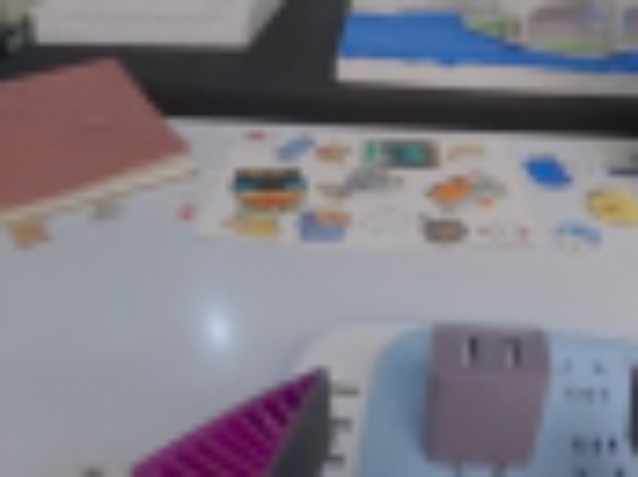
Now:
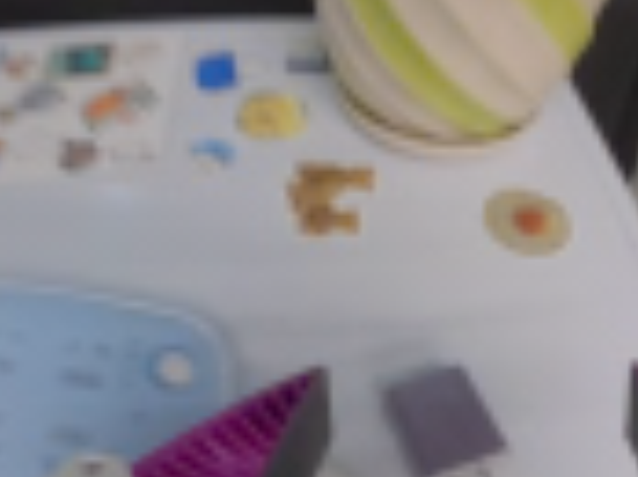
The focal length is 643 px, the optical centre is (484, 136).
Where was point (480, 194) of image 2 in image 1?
out of view
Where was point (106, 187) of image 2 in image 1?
[486, 257]
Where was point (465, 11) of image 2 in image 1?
out of view
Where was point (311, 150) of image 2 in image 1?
out of view
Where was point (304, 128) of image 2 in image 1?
out of view
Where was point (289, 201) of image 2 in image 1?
out of view
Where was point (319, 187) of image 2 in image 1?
out of view
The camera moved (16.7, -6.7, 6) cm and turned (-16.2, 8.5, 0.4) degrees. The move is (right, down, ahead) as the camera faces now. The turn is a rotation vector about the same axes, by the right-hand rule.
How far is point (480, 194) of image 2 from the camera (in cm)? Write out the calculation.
Same point in image 1: out of view, so can't triangulate
Estimated depth ≈ 38.8 cm
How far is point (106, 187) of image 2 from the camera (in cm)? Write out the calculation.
Same point in image 1: (486, 257)
Lens distortion: too large to triangulate
Estimated depth ≈ 33.1 cm
